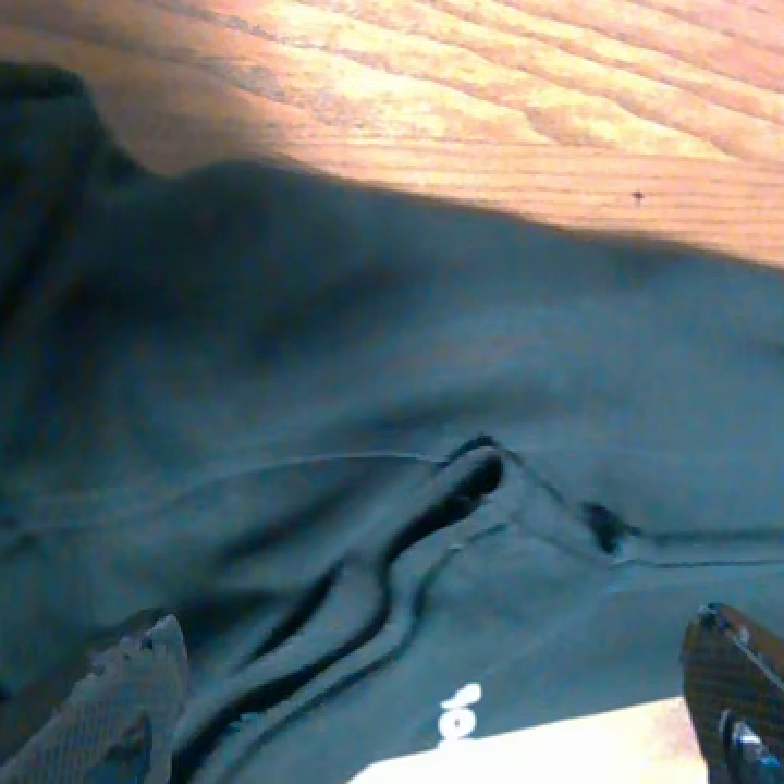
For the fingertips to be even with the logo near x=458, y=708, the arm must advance 8.7 cm.
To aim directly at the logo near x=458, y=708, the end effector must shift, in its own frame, down.
